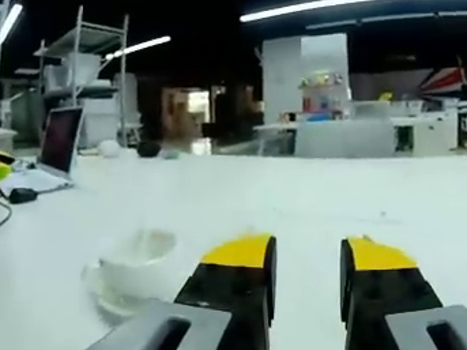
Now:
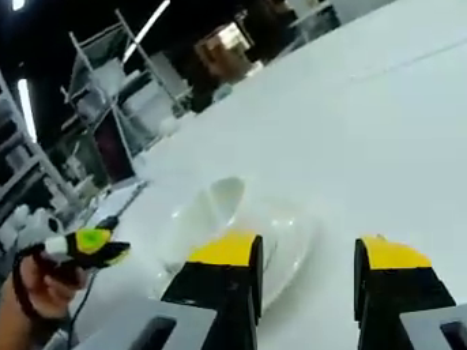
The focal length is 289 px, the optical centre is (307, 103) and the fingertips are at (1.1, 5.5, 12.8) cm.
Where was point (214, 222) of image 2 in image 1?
[137, 257]
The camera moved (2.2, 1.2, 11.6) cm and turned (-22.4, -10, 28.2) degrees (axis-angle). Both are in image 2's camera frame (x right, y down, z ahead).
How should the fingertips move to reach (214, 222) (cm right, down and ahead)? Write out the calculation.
Same point in image 1: (137, 257)
Lens distortion: too large to triangulate
Estimated depth: about 23.4 cm
Right of the camera: about -8.4 cm
Down from the camera: about 10.8 cm
Offset = (right, down, depth) - fingertips = (-8.4, 10.8, 23.4) - (1.1, 5.5, 12.8) = (-9.5, 5.3, 10.6) cm
Would closing now pinch that exact spot? no
